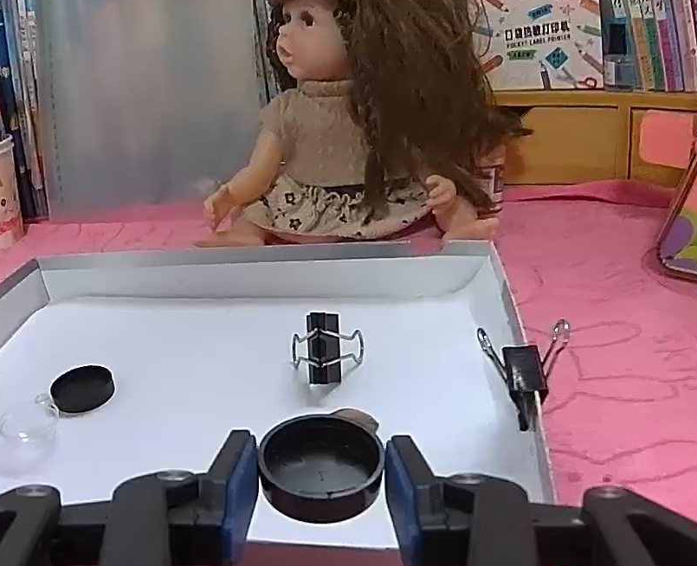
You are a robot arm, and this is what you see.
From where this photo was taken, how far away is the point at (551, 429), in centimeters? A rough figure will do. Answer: 27 cm
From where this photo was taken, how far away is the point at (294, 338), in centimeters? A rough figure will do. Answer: 33 cm
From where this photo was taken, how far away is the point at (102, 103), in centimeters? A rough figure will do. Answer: 57 cm
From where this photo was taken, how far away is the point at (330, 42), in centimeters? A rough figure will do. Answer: 44 cm
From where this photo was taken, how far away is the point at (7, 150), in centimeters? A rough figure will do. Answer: 54 cm
